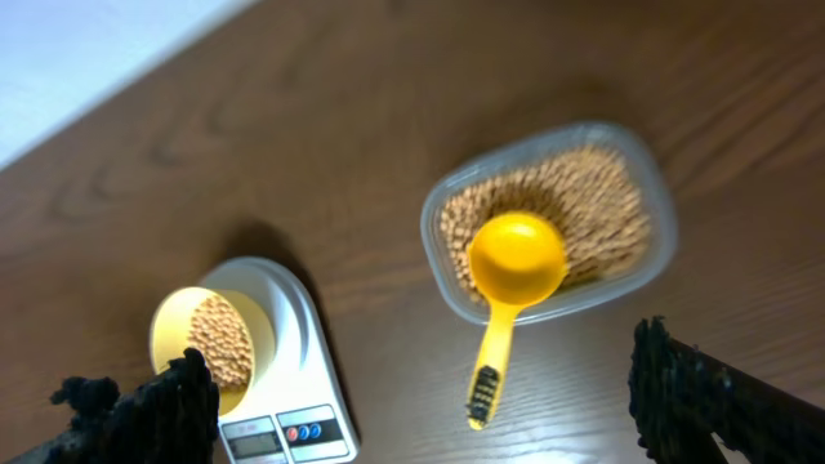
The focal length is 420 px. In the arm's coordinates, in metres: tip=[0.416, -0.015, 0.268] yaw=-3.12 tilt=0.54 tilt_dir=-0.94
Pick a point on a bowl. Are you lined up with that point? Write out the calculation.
Bowl: pixel (175, 309)
Where the gripper would land: (507, 282)
Error right in the picture ≈ -0.306 m
Error up in the picture ≈ -0.040 m
Picture right, in the arm's axes = (cos(yaw), sin(yaw)) = (cos(-3.12), sin(-3.12)) = (-1.000, -0.022)
Picture up, in the arm's axes = (-sin(yaw), cos(yaw)) = (0.022, -1.000)
Move = error right * picture right + error up * picture up = -0.306 * (-1.000, -0.022) + (-0.040) * (0.022, -1.000) = (0.305, 0.047) m
Goal = tip + move = (0.416, -0.015) + (0.305, 0.047) = (0.721, 0.032) m
Distance to move = sqrt(0.305^2 + 0.047^2) = 0.309 m
Lined up (within 0.02 m)? 0.309 >= 0.02, so no
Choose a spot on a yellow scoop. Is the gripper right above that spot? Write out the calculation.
Yellow scoop: pixel (517, 246)
Where the gripper would land: (507, 282)
Error right in the picture ≈ 0.007 m
Error up in the picture ≈ 0.025 m
Picture right, in the arm's axes = (cos(yaw), sin(yaw)) = (cos(-3.12), sin(-3.12)) = (-1.000, -0.022)
Picture up, in the arm's axes = (-sin(yaw), cos(yaw)) = (0.022, -1.000)
Move = error right * picture right + error up * picture up = 0.007 * (-1.000, -0.022) + 0.025 * (0.022, -1.000) = (-0.006, -0.025) m
Goal = tip + move = (0.416, -0.015) + (-0.006, -0.025) = (0.410, -0.040) m
Distance to move = sqrt((-0.006)^2 + (-0.025)^2) = 0.026 m
Lined up (within 0.02 m)? 0.026 >= 0.02, so no
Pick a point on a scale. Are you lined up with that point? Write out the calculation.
Scale: pixel (288, 427)
Where the gripper would land: (507, 282)
Error right in the picture ≈ -0.220 m
Error up in the picture ≈ -0.162 m
Picture right, in the arm's axes = (cos(yaw), sin(yaw)) = (cos(-3.12), sin(-3.12)) = (-1.000, -0.022)
Picture up, in the arm's axes = (-sin(yaw), cos(yaw)) = (0.022, -1.000)
Move = error right * picture right + error up * picture up = -0.220 * (-1.000, -0.022) + (-0.162) * (0.022, -1.000) = (0.216, 0.167) m
Goal = tip + move = (0.416, -0.015) + (0.216, 0.167) = (0.632, 0.152) m
Distance to move = sqrt(0.216^2 + 0.167^2) = 0.273 m
Lined up (within 0.02 m)? 0.273 >= 0.02, so no
